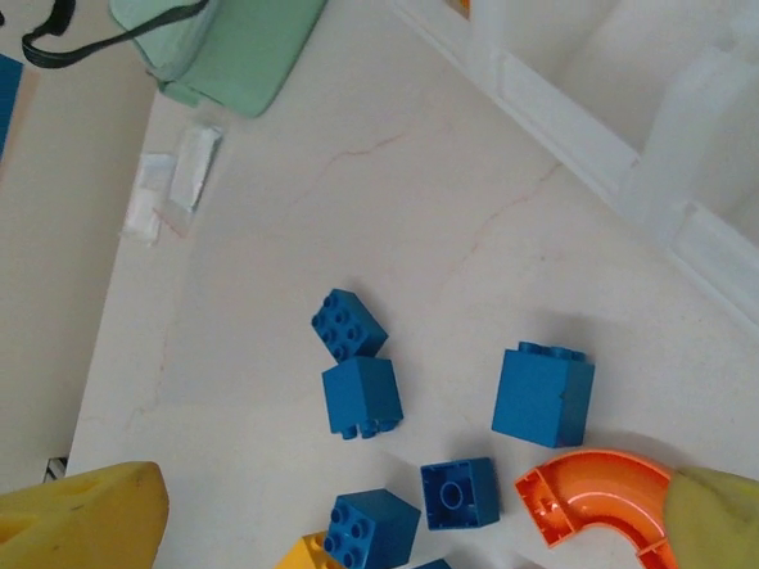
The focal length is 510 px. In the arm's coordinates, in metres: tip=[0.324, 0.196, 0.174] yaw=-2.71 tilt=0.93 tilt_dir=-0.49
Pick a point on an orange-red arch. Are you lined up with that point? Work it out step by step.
Orange-red arch: at (605, 495)
Where the gripper would land if lowered straight down: (641, 454)
Error right in the picture ≈ -0.016 m
Error up in the picture ≈ -0.018 m
Picture right, in the arm's axes = (cos(yaw), sin(yaw)) = (cos(-2.71), sin(-2.71)) = (-0.908, -0.418)
Picture up, in the arm's axes = (-sin(yaw), cos(yaw)) = (0.418, -0.908)
Move = error right × picture right + error up × picture up = -0.016 × (-0.908, -0.418) + (-0.018) × (0.418, -0.908) = (0.007, 0.023) m
Goal = tip + move = (0.324, 0.196) + (0.007, 0.023) = (0.331, 0.219) m
Distance to move = √(0.007² + 0.023²) = 0.024 m
Lined up (within 0.02 m)? 0.024 ≥ 0.02, so no
